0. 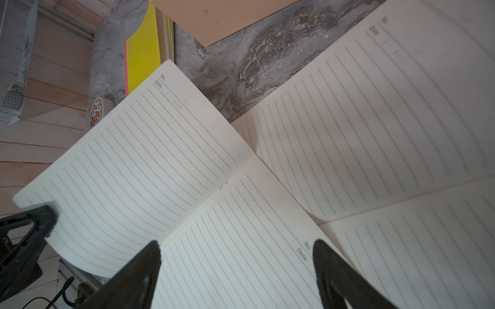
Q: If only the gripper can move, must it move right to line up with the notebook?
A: Yep.
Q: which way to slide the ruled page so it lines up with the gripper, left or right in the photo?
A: Left.
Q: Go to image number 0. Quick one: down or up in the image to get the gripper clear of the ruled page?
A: Down.
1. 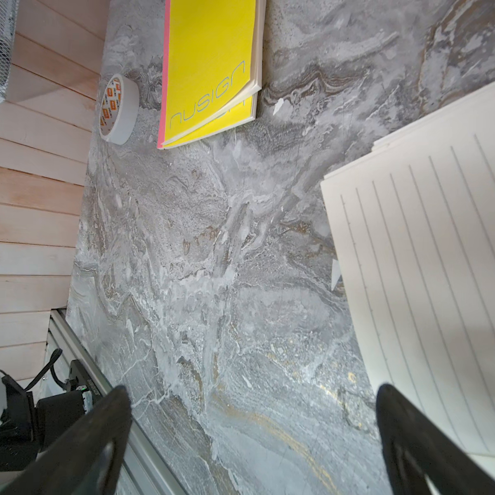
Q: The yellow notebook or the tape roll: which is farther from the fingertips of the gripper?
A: The tape roll.
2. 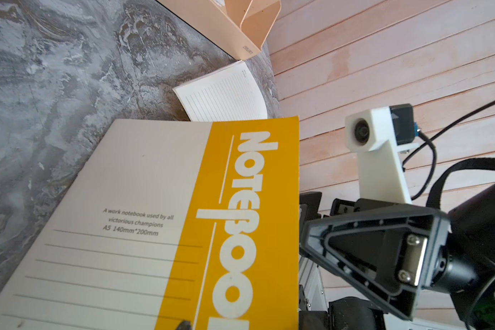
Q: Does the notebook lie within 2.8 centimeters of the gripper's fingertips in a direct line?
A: Nope.
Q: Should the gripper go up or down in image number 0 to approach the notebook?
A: Up.
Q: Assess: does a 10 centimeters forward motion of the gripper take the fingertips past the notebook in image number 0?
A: Yep.
